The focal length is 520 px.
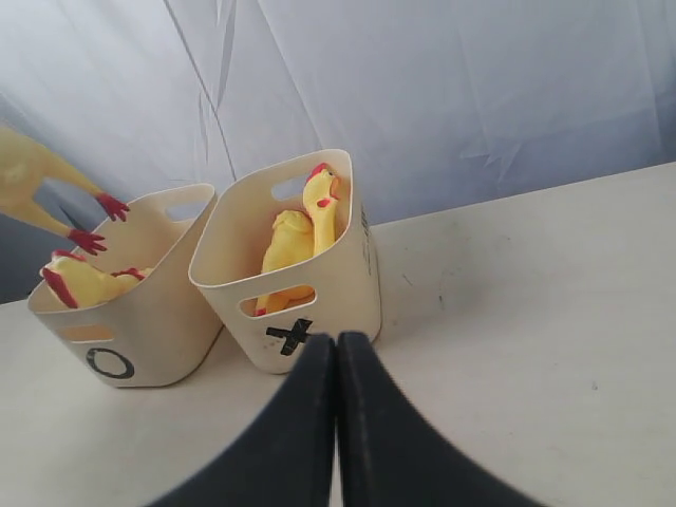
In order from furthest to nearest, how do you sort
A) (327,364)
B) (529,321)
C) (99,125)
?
(99,125) > (529,321) > (327,364)

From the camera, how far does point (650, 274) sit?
51.7 cm

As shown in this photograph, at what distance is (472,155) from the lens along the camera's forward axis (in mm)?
820

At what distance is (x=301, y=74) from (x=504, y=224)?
374 mm

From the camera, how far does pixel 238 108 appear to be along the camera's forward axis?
848 millimetres

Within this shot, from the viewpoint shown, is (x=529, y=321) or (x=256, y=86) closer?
(x=529, y=321)

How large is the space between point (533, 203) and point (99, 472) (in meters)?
0.595

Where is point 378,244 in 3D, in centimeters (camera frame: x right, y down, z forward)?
(5.9, 1.8, 72.4)

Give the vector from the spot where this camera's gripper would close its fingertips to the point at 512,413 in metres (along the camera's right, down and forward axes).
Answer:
(0.147, 0.119, 0.322)

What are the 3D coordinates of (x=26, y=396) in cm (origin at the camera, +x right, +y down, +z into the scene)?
(-41.8, 22.3, 70.9)

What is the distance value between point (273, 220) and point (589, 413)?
446mm

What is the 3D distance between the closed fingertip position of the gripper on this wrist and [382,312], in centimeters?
48.9

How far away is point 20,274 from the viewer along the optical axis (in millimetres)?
1343

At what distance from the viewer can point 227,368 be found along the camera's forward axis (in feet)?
2.020

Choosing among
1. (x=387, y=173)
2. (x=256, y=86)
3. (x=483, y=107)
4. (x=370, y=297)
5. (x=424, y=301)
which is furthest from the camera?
(x=387, y=173)

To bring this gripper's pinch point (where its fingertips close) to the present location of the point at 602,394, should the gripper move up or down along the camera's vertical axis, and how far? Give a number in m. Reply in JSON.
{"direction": "down", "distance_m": 0.099}

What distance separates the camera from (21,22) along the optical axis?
832mm

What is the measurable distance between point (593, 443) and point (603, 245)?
0.245m

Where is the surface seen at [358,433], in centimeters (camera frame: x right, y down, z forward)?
(0.3, 3.0, 7.7)

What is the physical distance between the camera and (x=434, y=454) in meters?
0.070

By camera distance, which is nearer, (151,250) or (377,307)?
(377,307)

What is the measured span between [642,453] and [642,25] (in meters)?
0.537

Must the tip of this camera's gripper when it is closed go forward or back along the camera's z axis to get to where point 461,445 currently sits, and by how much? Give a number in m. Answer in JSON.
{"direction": "forward", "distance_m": 0.314}

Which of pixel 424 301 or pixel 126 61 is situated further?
pixel 126 61

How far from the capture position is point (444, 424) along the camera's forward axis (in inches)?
17.94

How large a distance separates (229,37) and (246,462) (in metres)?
0.790

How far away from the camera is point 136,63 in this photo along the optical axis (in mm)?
834
